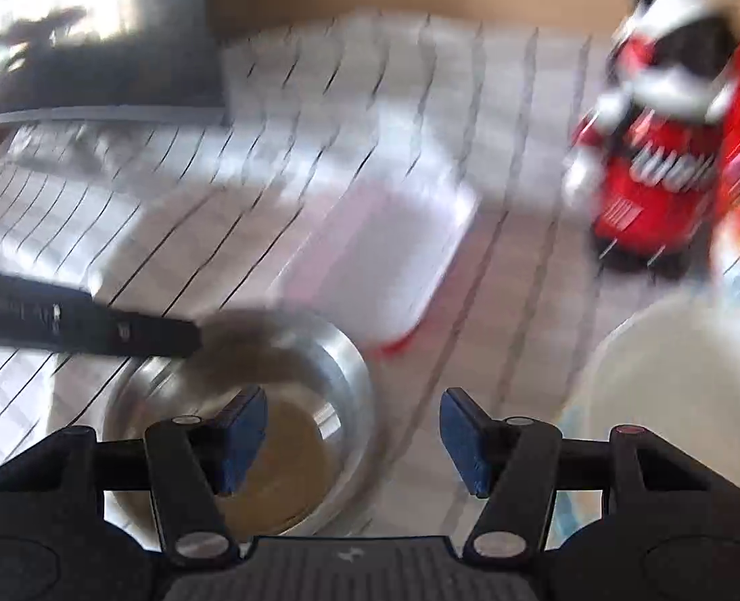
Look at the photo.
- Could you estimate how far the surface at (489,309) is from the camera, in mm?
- 381 mm
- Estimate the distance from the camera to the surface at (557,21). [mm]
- 362 mm
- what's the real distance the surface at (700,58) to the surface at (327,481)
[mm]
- 343 mm
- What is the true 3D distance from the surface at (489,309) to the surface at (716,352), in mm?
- 183 mm
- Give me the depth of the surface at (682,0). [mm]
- 223 mm
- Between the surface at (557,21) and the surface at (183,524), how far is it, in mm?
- 441 mm
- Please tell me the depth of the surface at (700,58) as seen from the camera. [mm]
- 231 mm
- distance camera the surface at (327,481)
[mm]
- 296 mm
